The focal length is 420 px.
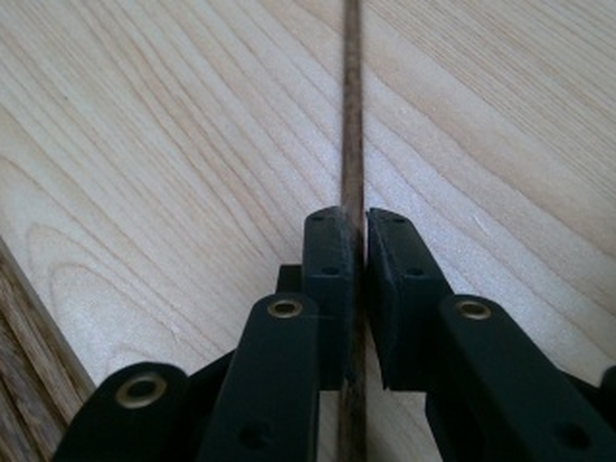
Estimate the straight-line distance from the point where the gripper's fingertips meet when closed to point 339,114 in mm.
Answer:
48

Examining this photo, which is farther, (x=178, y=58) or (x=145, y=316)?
(x=178, y=58)

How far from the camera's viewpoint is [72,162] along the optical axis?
12.8cm

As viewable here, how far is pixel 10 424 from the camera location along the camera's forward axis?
0.098 meters

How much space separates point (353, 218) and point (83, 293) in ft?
0.244

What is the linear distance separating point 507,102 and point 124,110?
12.3cm

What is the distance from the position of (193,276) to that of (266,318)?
5.1cm

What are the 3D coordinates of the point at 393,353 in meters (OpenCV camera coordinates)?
(0.016, 0.023, 0.077)

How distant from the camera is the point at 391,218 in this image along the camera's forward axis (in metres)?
0.095

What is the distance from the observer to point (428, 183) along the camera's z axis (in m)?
0.122

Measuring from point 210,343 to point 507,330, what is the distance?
0.234 feet

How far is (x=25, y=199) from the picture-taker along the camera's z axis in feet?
0.406

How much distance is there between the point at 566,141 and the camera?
12.7 centimetres

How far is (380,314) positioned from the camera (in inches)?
3.28

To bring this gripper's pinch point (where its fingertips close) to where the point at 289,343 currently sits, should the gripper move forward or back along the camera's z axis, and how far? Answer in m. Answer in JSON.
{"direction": "back", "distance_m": 0.049}

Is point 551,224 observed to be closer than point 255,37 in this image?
Yes

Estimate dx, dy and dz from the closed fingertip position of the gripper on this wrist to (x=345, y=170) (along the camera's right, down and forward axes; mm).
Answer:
(-1, -25, 13)

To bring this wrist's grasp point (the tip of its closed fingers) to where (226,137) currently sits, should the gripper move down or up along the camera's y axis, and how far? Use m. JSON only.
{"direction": "up", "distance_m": 0.035}

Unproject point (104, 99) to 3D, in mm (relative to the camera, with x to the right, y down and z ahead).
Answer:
(-66, -43, 137)

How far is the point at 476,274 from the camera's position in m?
0.112

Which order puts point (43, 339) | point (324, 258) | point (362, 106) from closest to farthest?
point (324, 258) < point (43, 339) < point (362, 106)

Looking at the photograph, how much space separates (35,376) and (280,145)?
0.288ft

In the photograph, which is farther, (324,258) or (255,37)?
(255,37)

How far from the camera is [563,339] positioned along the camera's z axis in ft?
0.343

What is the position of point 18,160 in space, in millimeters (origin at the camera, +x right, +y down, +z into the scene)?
(-88, -21, 129)

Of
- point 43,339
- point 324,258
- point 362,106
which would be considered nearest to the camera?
point 324,258

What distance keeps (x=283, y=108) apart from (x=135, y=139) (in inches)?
1.85
